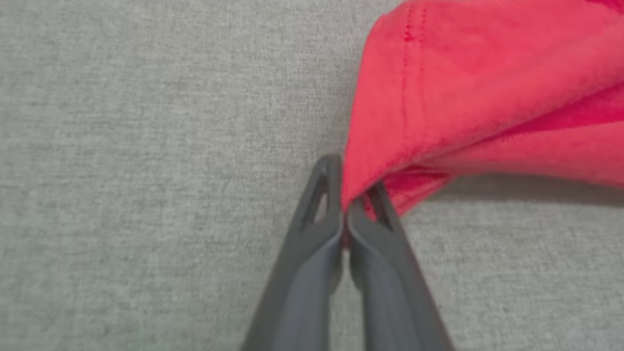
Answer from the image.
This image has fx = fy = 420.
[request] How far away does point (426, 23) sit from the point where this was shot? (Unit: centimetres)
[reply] About 12.7 centimetres
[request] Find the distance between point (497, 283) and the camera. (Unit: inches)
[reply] About 4.9 inches
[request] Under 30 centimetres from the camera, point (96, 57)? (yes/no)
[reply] Yes
